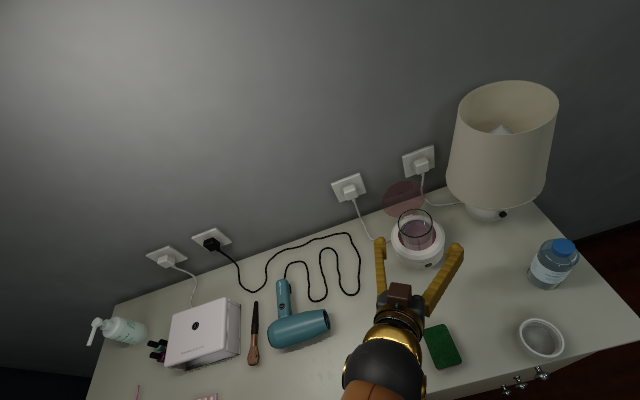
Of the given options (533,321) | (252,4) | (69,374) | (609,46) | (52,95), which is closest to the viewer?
(252,4)

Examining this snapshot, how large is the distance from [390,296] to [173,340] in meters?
0.660

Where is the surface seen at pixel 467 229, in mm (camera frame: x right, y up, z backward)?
(398, -80, -753)

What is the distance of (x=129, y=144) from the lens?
1.884 ft

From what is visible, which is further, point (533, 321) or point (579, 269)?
point (579, 269)

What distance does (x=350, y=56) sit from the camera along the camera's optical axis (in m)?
0.522

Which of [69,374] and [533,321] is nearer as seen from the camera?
[533,321]

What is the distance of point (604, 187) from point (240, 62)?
132.2cm

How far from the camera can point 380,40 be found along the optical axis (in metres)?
0.510

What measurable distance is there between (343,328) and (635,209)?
1434mm

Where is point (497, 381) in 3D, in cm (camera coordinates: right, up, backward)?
(52.9, -54.1, -83.2)

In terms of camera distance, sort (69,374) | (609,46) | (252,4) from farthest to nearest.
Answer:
(69,374) → (609,46) → (252,4)

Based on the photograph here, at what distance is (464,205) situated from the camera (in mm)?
797

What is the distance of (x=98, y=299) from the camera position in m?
0.988

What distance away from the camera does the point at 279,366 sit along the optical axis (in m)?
0.708

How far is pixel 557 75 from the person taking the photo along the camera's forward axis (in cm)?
63.4

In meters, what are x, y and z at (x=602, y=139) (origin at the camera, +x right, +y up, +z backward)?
(0.837, 0.179, -0.827)

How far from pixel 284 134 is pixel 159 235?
1.588 feet

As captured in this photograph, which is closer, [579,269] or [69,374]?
[579,269]

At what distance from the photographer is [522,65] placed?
0.599 meters

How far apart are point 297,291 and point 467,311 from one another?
1.444 feet

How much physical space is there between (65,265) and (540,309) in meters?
1.240

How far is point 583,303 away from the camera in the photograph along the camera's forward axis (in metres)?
0.579
